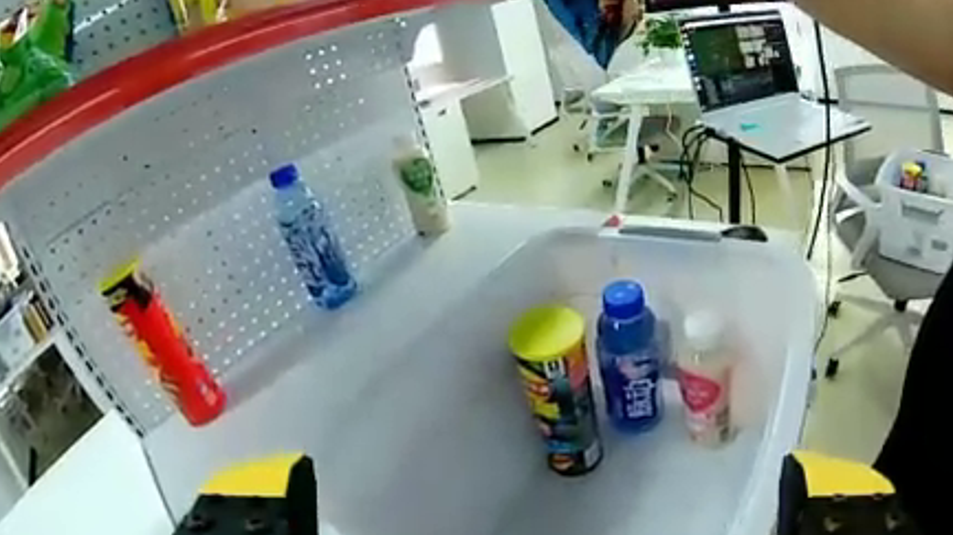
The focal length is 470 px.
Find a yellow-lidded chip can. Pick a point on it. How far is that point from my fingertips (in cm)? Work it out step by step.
Where the fingertips would meet: at (536, 419), depth ≈ 12.4 cm
Yellow-lidded chip can: at (555, 388), depth ≈ 40.7 cm
Forward = object depth − fingertip depth = 40.7 − 12.4 = 28.3 cm
Right of the fingertips ≈ 1.2 cm
Down from the fingertips ≈ 8.4 cm
Straight-line distance = √(forward² + right² + down²) = √(28.3² + 1.2² + 8.4²) = 29.5 cm
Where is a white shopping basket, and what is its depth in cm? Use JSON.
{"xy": [487, 520], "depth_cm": 43.6}
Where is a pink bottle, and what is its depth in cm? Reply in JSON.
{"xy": [703, 375], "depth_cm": 41.7}
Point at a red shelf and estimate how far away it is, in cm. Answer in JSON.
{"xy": [223, 47], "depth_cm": 27.2}
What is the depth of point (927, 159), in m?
1.092
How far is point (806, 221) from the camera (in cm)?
225.1
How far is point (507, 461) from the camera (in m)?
0.471
